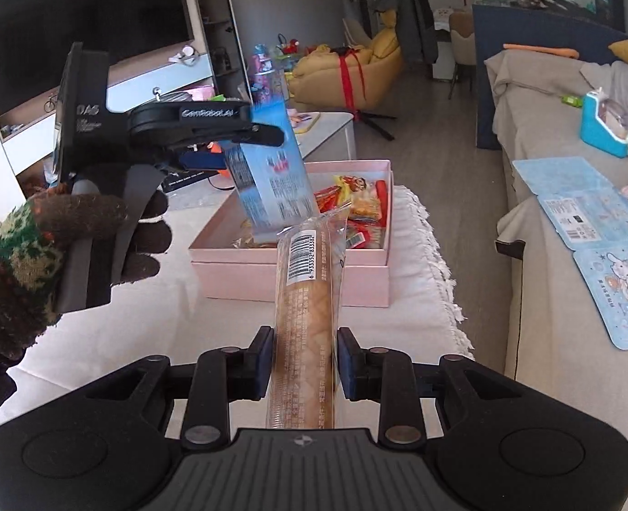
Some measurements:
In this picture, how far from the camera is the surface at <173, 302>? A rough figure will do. 36 cm.
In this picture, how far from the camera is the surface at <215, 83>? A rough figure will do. 237 cm.
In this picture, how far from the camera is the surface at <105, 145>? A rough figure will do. 17 cm.
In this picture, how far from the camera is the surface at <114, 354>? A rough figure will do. 31 cm.
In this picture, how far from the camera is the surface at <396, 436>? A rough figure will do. 6 cm.
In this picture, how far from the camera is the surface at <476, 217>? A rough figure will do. 130 cm.
